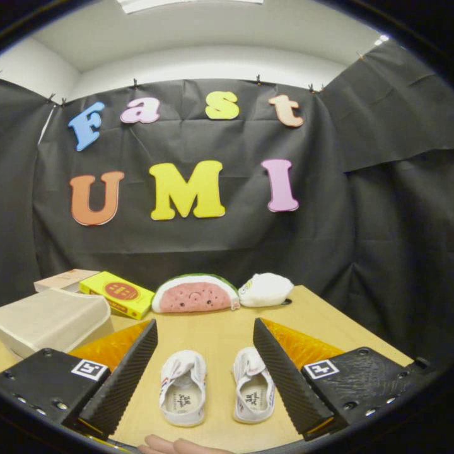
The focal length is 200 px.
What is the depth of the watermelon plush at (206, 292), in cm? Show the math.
True span ≈ 28.0 cm
Opposite edges: (153, 297), (236, 290)
Span in the image = √((236 - 153)² + (297 - 290)²) = 83 px
Depth = focal length · true span / span in the image = 200 · 28.0 / 83 = 67.5 cm
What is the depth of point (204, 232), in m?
0.96
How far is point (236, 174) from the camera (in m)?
0.96
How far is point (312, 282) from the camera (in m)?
0.95
